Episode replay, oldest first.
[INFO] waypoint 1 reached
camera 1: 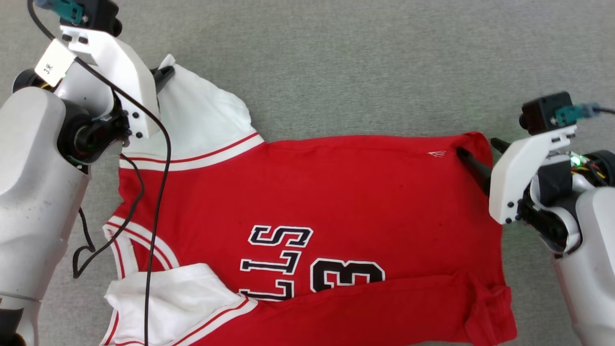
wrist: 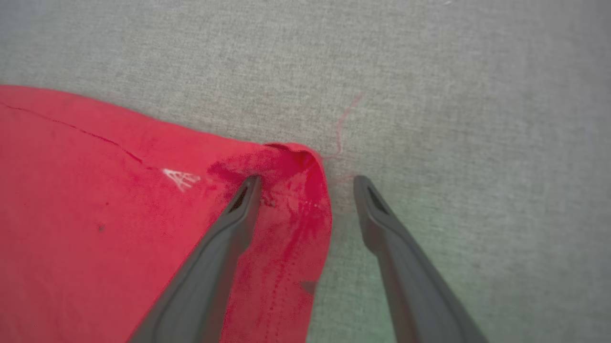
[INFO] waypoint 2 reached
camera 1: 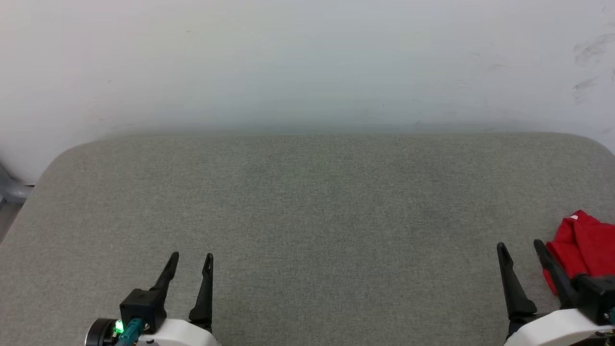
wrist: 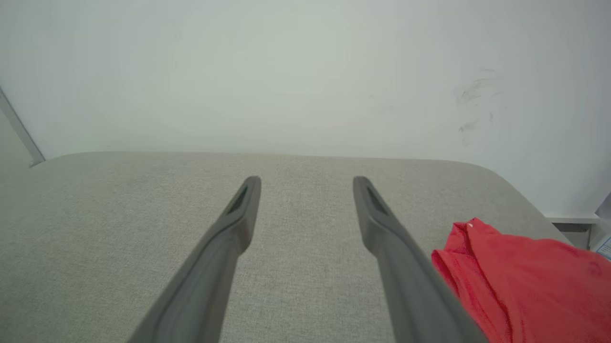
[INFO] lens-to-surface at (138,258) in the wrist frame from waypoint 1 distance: 0.11 metres.
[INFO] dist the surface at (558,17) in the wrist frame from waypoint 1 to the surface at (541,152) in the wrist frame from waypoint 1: 0.09 metres.
